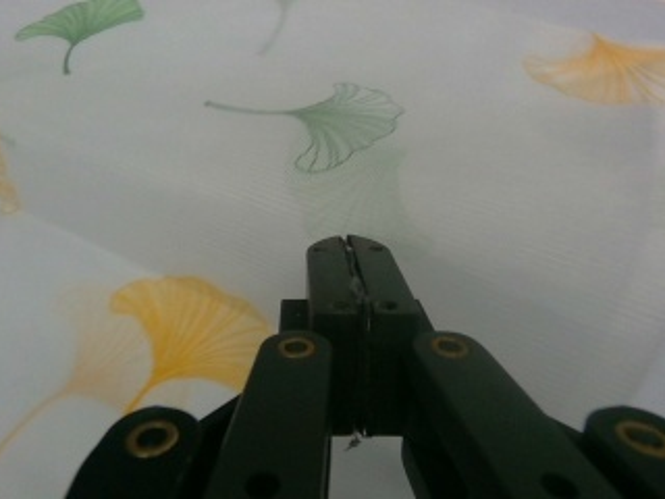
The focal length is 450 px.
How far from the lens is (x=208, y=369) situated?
12.2cm

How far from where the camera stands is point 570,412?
0.111 meters

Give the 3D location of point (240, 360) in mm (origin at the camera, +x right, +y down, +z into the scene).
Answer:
(-26, 31, 122)

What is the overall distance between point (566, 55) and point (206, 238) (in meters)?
0.137

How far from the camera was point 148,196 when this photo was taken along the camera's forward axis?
5.80 inches

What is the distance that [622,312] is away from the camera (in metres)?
0.120

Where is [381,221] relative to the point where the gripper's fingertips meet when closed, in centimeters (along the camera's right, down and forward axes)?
(1.2, -1.7, 2.5)

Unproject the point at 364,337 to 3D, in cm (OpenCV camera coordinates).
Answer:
(0.6, 1.6, 8.0)

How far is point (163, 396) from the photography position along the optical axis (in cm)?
12.0

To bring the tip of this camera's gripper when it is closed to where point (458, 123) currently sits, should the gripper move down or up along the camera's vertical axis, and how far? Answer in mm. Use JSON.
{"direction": "up", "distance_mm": 50}

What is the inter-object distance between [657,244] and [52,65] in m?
0.223

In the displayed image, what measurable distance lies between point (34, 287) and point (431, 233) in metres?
0.124

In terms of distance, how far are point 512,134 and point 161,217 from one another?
0.380ft

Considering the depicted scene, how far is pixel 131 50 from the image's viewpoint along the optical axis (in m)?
0.179

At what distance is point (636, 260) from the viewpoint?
126 mm

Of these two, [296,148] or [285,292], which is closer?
[285,292]

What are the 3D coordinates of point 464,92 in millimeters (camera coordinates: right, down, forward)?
(45, -53, 156)

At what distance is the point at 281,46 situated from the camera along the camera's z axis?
17.2 centimetres

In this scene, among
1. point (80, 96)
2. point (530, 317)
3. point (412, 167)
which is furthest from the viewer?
point (80, 96)

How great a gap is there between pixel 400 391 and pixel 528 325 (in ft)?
0.189

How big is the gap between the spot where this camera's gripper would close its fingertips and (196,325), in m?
0.046

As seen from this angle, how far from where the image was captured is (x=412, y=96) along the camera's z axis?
15.7 cm

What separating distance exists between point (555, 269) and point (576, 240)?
0.037 feet

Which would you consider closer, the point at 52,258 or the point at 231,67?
the point at 52,258

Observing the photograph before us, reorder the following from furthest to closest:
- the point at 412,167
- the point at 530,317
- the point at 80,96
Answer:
the point at 80,96, the point at 412,167, the point at 530,317

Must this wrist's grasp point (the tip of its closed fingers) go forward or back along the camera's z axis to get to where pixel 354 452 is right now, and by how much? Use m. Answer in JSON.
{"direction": "back", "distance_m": 0.020}
